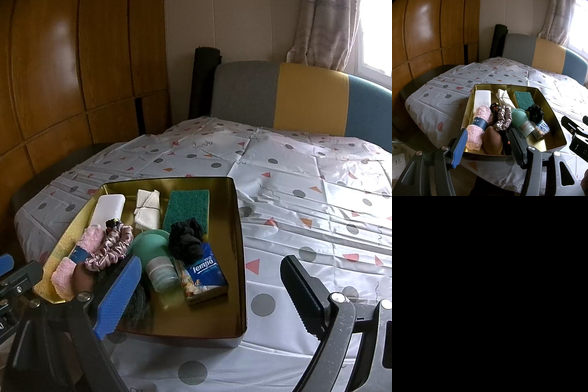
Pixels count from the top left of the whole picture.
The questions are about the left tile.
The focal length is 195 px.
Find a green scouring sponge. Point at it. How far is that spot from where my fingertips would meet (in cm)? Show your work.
Where the fingertips would meet: at (211, 255), depth: about 12.9 cm
Green scouring sponge: at (186, 206), depth: about 31.5 cm
Ahead = object depth - fingertip depth = 31.5 - 12.9 = 18.6 cm
Right of the fingertips: about -3.9 cm
Down from the fingertips: about -2.9 cm
Straight-line distance = sqrt(ahead^2 + right^2 + down^2) = sqrt(18.6^2 + (-3.9)^2 + (-2.9)^2) = 19.2 cm
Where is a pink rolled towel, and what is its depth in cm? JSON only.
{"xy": [85, 244], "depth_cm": 24.3}
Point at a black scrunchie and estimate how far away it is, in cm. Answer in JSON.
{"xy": [186, 238], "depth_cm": 21.7}
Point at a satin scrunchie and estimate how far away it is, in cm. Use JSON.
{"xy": [110, 246], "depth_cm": 23.3}
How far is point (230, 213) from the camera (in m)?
0.34
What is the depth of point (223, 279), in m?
0.21
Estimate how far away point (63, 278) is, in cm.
19.5
